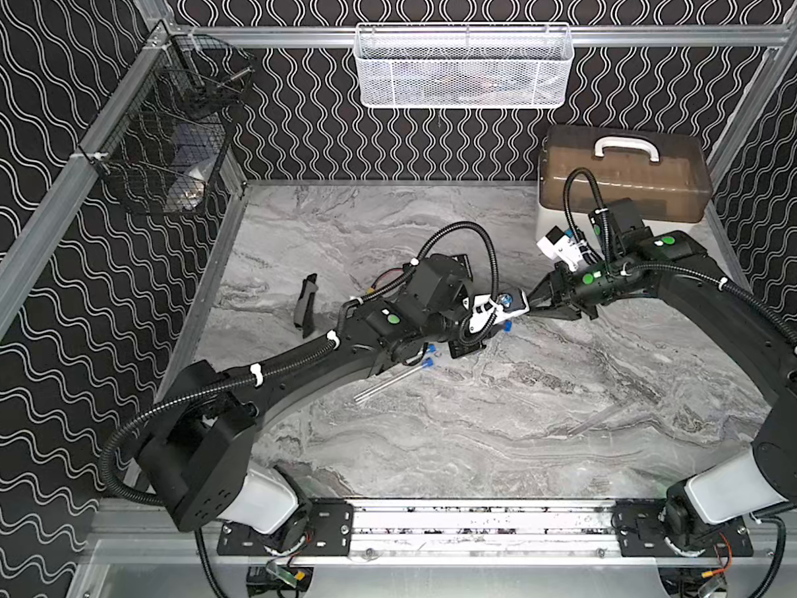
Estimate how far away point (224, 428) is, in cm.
42.2
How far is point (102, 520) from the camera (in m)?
0.78
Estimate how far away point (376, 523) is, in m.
0.78
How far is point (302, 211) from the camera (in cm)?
117.7
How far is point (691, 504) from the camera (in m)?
0.65
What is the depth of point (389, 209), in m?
1.18
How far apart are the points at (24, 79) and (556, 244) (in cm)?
76.1
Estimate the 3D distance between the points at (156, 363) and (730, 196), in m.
1.30
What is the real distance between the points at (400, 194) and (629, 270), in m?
0.70
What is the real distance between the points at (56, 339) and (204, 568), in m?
0.39
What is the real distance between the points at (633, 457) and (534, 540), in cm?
21.6
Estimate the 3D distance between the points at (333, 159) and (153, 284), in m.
0.49
